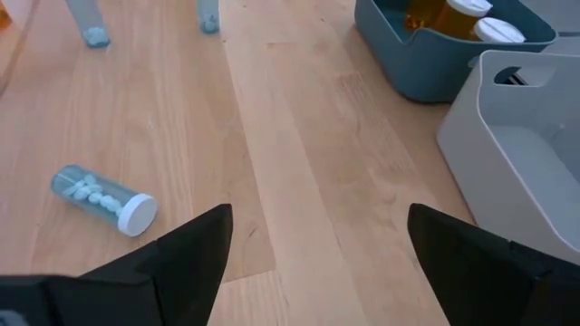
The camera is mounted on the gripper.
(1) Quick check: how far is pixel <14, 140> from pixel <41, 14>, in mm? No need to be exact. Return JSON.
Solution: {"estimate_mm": 177}
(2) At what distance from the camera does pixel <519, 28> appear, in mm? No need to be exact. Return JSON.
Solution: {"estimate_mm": 295}
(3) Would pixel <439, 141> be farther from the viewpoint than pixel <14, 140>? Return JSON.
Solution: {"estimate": true}
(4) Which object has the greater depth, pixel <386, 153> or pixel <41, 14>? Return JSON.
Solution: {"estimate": "pixel <41, 14>"}
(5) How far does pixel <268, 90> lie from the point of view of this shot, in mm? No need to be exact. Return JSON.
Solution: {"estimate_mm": 288}
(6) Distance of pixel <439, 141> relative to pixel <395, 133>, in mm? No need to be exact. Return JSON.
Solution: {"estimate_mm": 40}
